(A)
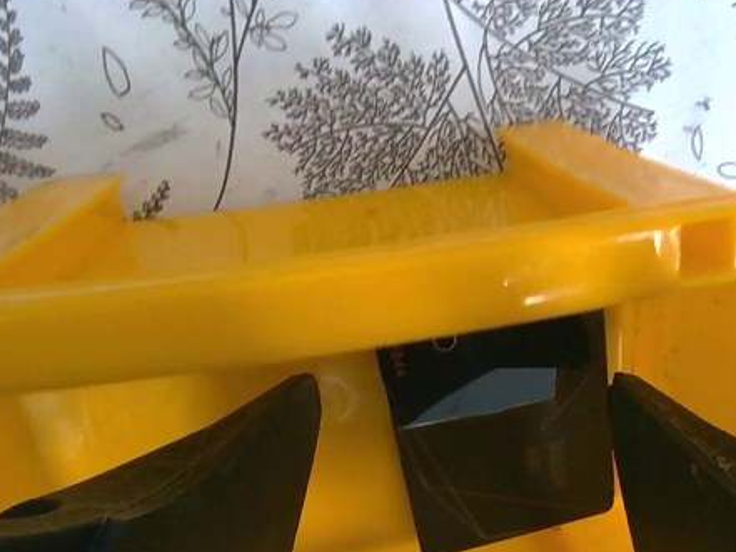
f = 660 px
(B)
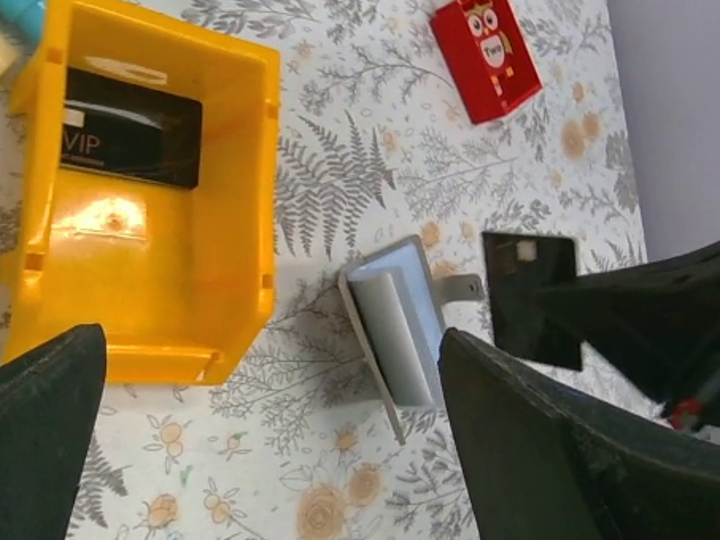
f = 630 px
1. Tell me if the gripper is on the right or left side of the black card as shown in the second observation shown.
Right
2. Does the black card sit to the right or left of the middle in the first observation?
Right
